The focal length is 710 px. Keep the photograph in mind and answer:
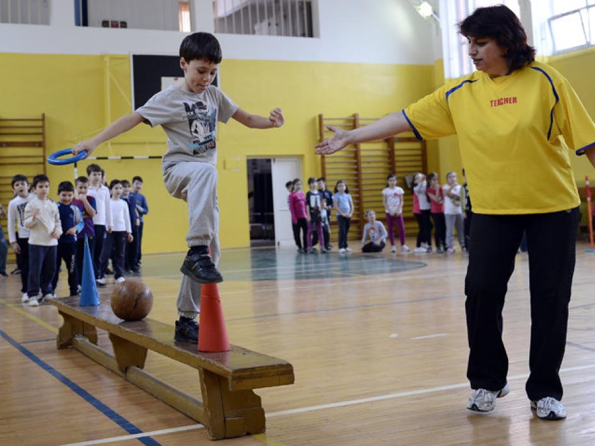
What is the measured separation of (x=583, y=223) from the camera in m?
14.5

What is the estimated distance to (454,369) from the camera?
151 inches

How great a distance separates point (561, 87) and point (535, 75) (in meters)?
0.11

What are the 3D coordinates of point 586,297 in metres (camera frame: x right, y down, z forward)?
(2.58, 0.66, 6.32)

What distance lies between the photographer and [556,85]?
2744 millimetres

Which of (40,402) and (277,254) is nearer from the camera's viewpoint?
(40,402)

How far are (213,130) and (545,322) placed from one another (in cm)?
176

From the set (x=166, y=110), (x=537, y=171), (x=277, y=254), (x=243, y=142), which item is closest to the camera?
(x=537, y=171)

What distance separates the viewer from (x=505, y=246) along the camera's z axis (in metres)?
2.91

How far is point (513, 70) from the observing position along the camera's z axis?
285cm

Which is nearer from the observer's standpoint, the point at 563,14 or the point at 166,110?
the point at 166,110

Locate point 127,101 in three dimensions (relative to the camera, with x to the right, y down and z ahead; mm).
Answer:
(-3794, -2709, 15991)

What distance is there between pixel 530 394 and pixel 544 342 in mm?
230

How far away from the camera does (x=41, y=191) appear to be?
732cm

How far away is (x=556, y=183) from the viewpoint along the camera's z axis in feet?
9.18

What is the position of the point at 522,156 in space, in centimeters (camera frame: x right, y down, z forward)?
(88, -26, 278)

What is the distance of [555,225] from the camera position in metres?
2.82

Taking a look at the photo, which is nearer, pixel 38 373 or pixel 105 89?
pixel 38 373

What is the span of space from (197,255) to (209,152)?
551mm

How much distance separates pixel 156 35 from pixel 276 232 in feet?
18.0

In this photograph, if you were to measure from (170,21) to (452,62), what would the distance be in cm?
706

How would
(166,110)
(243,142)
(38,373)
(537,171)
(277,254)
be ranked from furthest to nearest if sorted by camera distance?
(243,142), (277,254), (38,373), (166,110), (537,171)

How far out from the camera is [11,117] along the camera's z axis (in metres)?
15.4
